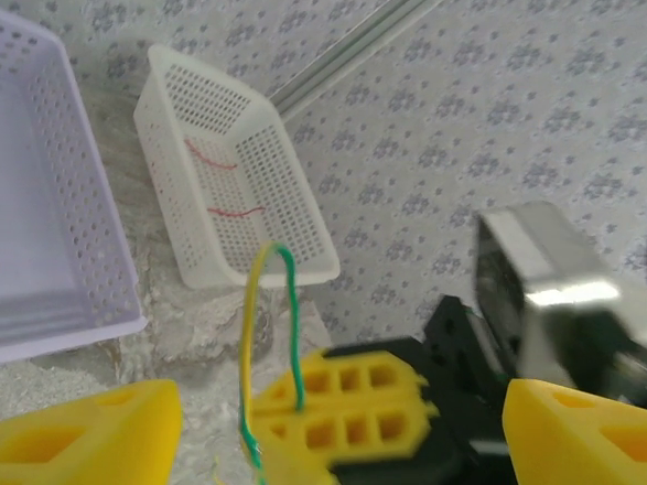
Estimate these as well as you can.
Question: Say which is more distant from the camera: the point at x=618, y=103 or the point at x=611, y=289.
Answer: The point at x=618, y=103.

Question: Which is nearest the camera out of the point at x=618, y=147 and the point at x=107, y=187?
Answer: The point at x=107, y=187.

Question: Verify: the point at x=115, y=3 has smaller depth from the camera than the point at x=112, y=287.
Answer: No.

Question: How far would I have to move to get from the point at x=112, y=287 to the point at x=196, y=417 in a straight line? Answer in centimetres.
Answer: 17.6 centimetres.

